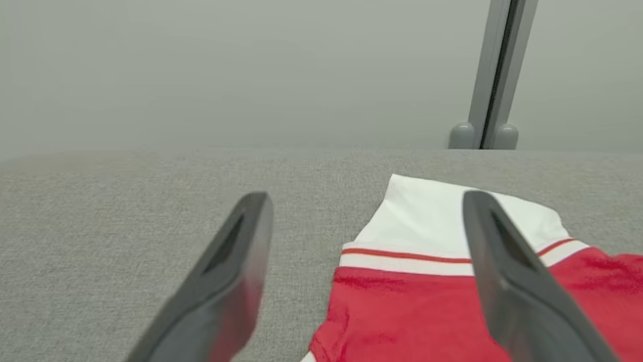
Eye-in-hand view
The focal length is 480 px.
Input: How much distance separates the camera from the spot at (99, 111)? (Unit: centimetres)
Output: I'd estimate 77.4 centimetres.
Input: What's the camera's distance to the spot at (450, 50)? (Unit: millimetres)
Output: 701 millimetres.
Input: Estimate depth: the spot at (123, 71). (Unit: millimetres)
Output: The camera is 738 millimetres from the spot at (123, 71).
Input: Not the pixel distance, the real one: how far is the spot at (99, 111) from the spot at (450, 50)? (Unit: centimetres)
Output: It's about 54.6 centimetres.
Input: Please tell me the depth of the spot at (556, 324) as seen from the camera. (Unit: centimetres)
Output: I'd say 6.8 centimetres.
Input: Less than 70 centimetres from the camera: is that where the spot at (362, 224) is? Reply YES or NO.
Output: YES
